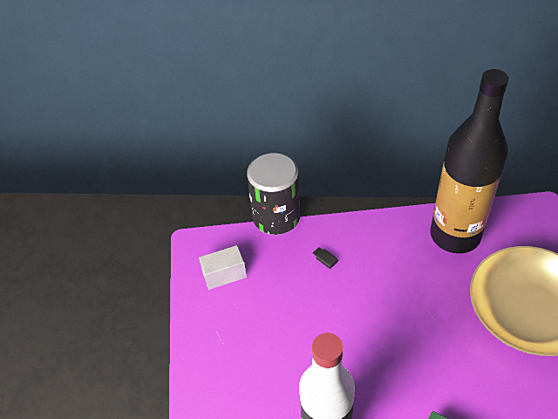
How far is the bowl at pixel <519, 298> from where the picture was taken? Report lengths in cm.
approximately 94.9 centimeters

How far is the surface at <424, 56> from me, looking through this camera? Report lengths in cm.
approximately 124.2 centimeters

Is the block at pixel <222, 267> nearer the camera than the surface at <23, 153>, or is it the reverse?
the block at pixel <222, 267>

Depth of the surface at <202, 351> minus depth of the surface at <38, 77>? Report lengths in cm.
approximately -40.7 centimeters

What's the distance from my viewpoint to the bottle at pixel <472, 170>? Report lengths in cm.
approximately 86.7 centimeters

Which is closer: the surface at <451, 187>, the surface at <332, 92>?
the surface at <451, 187>

